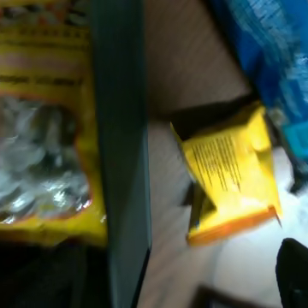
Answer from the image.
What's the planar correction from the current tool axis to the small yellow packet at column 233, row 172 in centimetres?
right: 2.9 cm and up: 0.1 cm
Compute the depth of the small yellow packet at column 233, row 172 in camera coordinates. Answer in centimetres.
~14.3 cm
